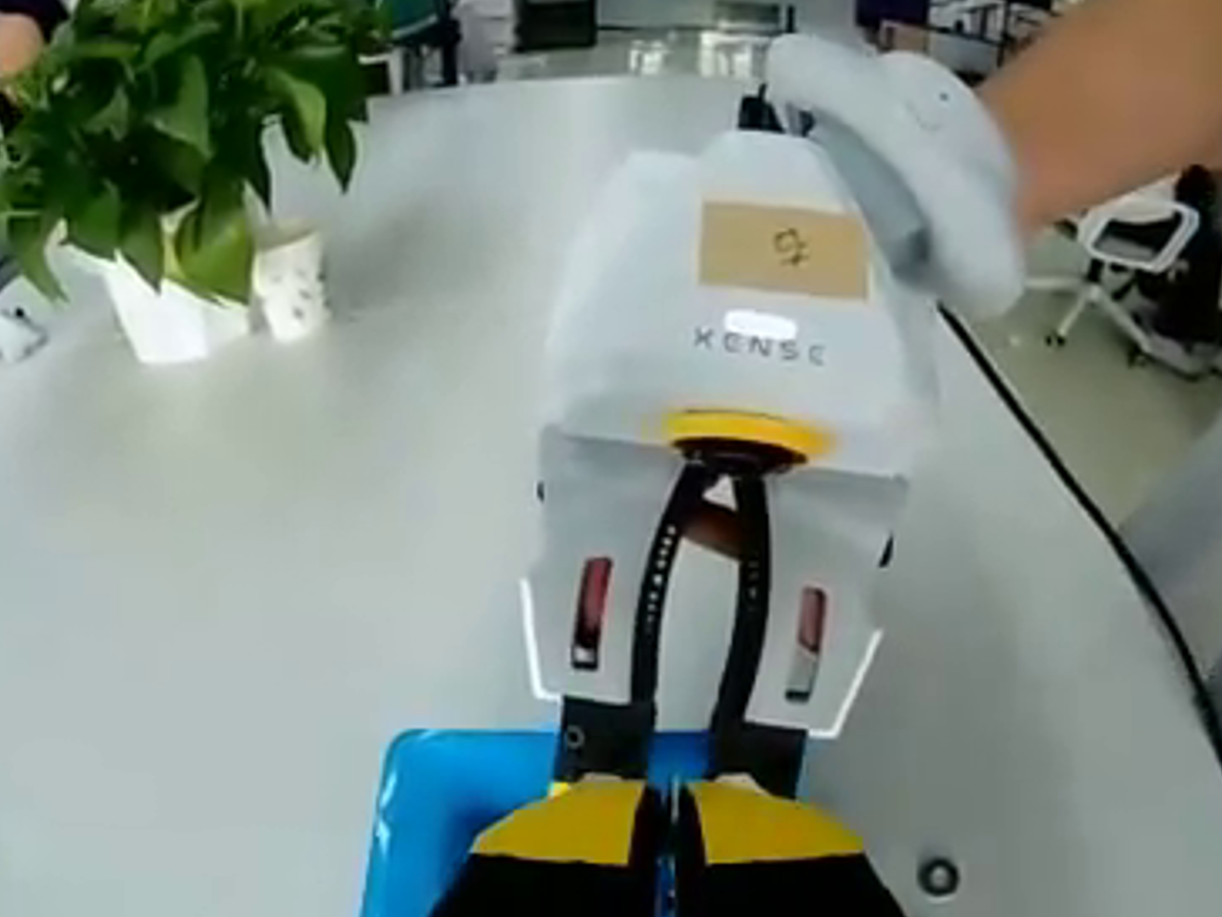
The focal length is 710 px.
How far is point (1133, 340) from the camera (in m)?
2.032
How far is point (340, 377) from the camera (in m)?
0.444
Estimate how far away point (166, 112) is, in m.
0.289
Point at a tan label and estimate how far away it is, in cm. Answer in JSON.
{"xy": [757, 243], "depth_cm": 10.1}
